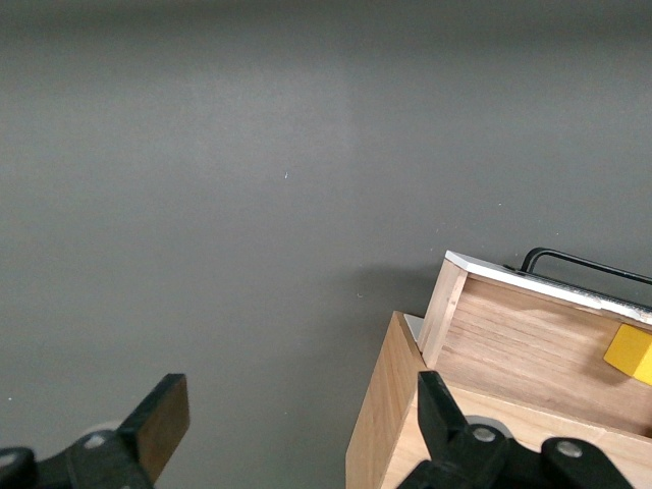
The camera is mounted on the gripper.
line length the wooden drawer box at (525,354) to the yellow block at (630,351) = 0.107 meters
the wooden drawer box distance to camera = 0.468 meters
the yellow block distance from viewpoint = 0.435 meters
